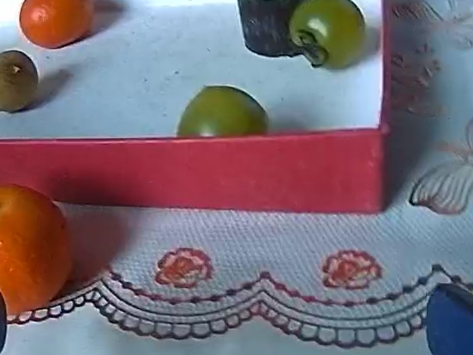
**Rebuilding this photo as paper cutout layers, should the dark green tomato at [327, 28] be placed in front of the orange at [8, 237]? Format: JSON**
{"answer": "no"}

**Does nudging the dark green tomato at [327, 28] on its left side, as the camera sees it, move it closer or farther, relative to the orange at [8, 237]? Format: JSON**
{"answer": "farther"}

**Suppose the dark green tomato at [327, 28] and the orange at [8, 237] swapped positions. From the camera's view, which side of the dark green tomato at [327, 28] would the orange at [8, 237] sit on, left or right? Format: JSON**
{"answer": "right"}

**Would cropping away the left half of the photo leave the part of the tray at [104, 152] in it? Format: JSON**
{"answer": "no"}

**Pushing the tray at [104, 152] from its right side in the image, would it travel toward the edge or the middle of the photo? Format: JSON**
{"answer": "the edge"}

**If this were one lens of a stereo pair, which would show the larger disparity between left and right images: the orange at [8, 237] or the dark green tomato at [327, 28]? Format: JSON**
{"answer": "the orange"}

